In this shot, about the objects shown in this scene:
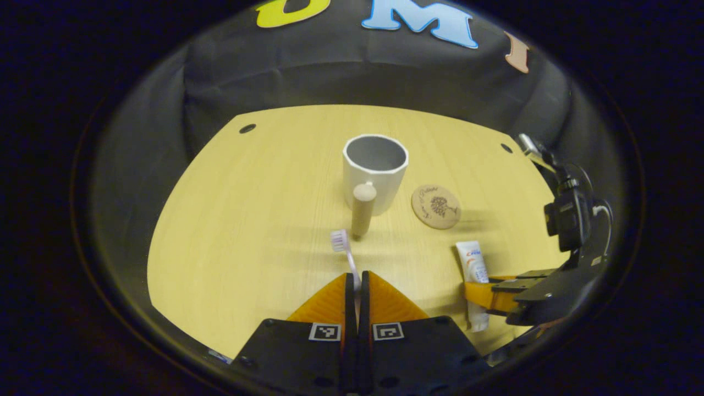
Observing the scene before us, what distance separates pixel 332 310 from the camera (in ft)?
0.27

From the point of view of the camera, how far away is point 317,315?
0.07 meters
